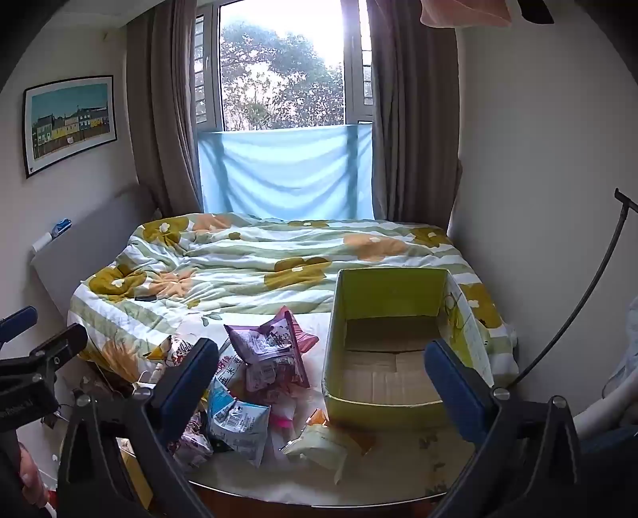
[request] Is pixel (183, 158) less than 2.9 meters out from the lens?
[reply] yes
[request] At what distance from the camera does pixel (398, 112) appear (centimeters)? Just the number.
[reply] 110.4
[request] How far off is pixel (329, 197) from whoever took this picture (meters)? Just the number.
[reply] 1.651
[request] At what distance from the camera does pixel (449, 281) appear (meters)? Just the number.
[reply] 0.498
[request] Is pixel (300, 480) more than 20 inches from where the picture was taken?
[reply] no
